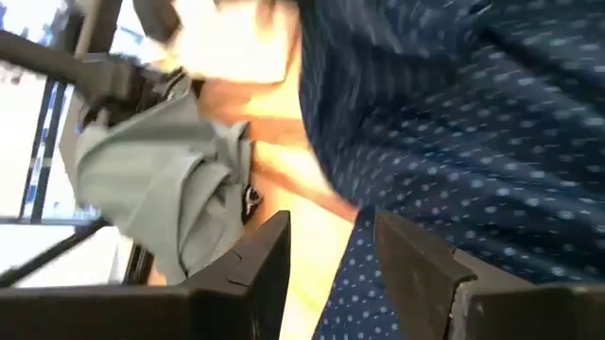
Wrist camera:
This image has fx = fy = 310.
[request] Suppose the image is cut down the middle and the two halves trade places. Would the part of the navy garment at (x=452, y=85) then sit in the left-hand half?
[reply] Yes.
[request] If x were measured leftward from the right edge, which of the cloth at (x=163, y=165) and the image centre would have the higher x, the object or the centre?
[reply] The object.
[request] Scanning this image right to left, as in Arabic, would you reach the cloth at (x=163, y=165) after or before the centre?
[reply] After.
